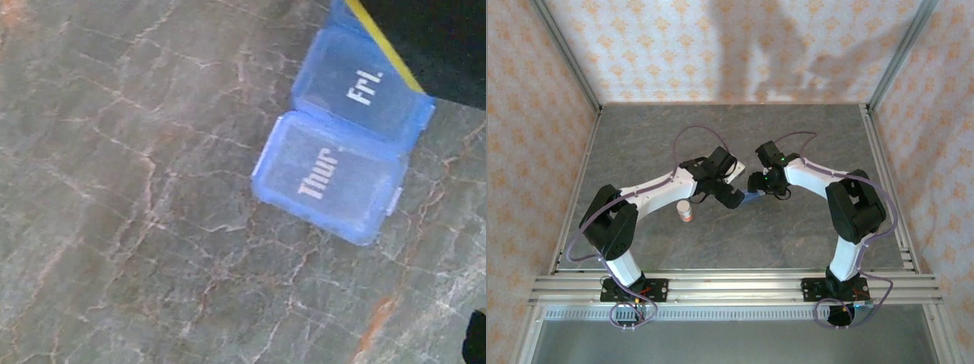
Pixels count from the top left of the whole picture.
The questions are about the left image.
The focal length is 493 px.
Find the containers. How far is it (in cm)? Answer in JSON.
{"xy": [345, 153], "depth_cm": 14.5}
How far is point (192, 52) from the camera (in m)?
0.171
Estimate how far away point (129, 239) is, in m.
0.171
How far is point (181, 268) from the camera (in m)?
0.170
